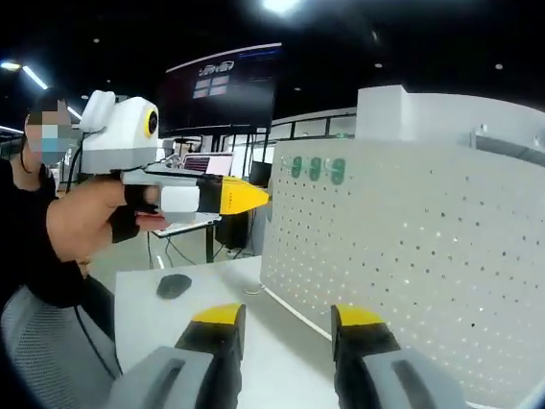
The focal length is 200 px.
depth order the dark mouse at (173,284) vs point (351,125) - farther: Point (351,125)
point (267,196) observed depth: 19 cm
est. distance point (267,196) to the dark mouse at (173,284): 39 cm
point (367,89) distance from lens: 245 cm
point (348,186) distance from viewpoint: 31 cm
